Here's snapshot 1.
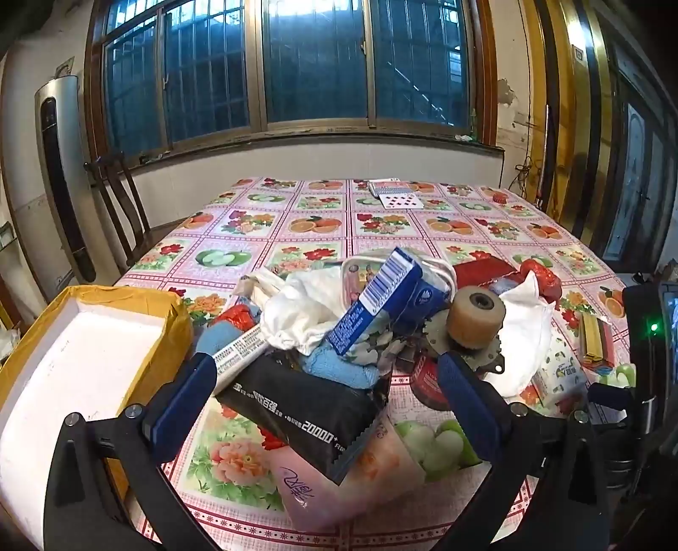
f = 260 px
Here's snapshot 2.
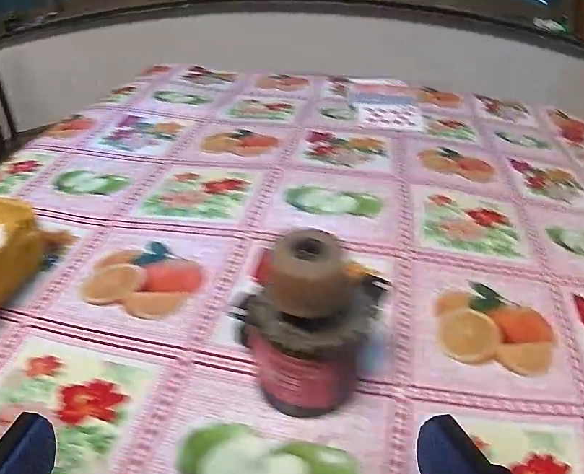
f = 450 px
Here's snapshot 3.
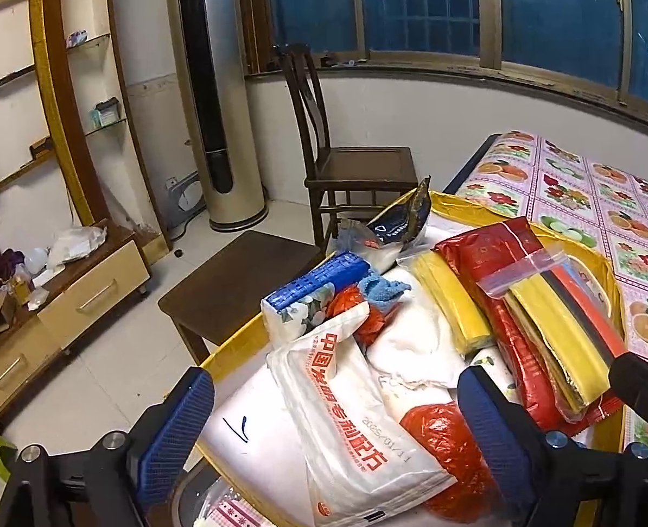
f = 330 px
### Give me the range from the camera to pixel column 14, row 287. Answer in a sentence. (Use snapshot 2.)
Pixel column 14, row 287 lies at roughly 27.2 cm from the camera.

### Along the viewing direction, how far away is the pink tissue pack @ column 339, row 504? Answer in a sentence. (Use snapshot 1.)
From where the picture was taken, the pink tissue pack @ column 339, row 504 is about 9.5 cm away.

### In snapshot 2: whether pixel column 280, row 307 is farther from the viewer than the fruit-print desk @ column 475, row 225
no

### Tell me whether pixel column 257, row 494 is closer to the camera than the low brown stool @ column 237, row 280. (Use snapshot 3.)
yes

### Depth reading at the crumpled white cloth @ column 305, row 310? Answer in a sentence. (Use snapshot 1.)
The crumpled white cloth @ column 305, row 310 appears at a camera distance of 18.4 cm.

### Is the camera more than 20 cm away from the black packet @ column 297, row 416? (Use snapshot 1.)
no

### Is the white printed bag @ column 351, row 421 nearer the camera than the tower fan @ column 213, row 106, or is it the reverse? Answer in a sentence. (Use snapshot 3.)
Of the white printed bag @ column 351, row 421 and the tower fan @ column 213, row 106, nearest the camera position is the white printed bag.

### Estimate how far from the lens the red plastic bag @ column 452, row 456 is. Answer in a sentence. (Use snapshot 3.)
From where the picture was taken, the red plastic bag @ column 452, row 456 is about 12.2 cm away.

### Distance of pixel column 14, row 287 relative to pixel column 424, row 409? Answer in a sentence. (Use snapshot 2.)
From pixel column 424, row 409 to pixel column 14, row 287 it is 28.0 cm.

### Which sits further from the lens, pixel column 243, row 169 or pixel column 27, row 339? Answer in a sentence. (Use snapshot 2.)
Of pixel column 27, row 339 and pixel column 243, row 169, the camera is farther from pixel column 243, row 169.

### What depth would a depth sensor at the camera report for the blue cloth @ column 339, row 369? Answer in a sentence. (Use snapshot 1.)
From the lens, the blue cloth @ column 339, row 369 is about 15.3 cm away.

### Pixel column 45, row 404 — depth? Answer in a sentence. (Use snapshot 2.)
The distance from the camera to pixel column 45, row 404 comes out to 19.9 cm.

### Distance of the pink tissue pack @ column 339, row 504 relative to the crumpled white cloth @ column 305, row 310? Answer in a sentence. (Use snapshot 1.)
The vector from the crumpled white cloth @ column 305, row 310 to the pink tissue pack @ column 339, row 504 has a length of 12.9 cm.

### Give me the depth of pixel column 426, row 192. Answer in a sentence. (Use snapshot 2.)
Pixel column 426, row 192 has a depth from the camera of 39.3 cm.

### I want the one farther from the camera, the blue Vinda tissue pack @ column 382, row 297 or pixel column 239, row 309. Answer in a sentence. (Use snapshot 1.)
From the camera's viewpoint, the farther of the blue Vinda tissue pack @ column 382, row 297 and pixel column 239, row 309 is pixel column 239, row 309.

